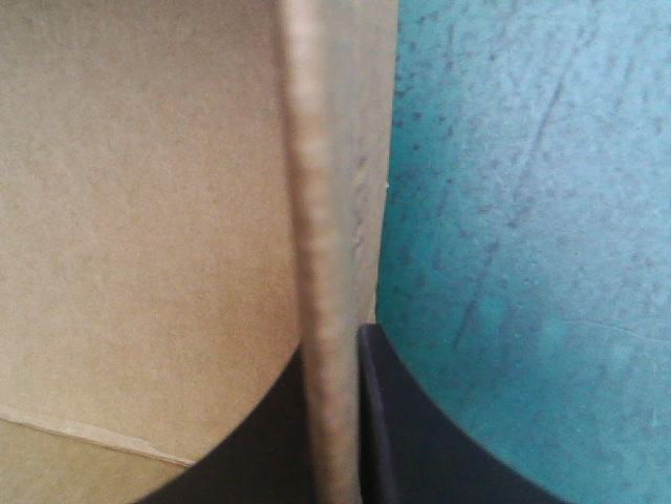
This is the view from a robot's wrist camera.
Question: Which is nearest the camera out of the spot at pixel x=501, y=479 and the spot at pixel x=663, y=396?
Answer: the spot at pixel x=501, y=479

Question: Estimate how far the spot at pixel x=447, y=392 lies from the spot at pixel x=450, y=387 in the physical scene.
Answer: ~0.2 cm

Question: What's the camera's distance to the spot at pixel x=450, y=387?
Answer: ~18.9 cm

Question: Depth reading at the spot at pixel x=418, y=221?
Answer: ~19.7 cm

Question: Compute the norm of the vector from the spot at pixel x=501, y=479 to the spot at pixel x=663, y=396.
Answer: ~13.7 cm

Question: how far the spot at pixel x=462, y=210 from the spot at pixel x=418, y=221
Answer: ~1.7 cm

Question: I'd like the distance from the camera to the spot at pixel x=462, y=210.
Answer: ~19.2 cm

